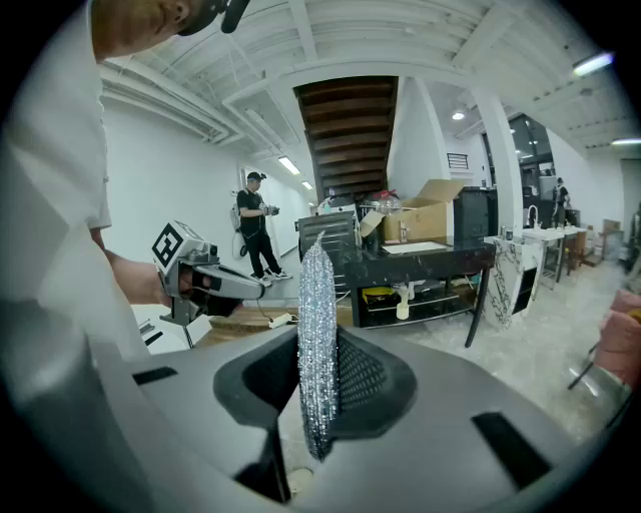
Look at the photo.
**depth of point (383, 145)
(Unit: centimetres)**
~212.9 cm

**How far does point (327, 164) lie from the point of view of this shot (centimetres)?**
~247.5 cm

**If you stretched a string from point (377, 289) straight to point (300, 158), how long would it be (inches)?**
~136.6 in

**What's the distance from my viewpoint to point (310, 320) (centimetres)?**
~8.8 cm

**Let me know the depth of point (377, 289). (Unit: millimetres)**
~1213 mm

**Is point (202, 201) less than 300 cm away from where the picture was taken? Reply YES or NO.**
YES

